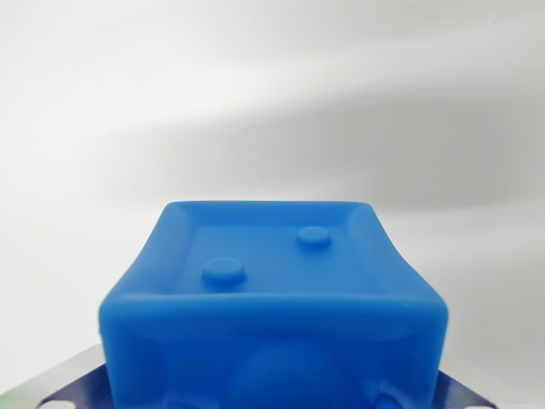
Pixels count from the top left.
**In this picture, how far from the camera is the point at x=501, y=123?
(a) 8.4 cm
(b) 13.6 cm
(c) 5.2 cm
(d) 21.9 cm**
d

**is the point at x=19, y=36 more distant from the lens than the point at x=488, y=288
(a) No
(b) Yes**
a

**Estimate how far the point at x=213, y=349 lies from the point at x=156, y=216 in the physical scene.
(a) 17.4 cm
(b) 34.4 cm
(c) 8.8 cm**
a

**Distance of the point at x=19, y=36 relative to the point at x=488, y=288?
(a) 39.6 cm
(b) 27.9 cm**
b

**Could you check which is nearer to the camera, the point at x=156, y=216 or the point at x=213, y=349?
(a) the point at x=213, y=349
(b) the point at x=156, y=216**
a

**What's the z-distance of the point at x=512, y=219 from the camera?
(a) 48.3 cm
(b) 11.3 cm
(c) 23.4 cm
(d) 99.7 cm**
c

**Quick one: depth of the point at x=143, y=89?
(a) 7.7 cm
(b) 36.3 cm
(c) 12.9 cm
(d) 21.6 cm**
d

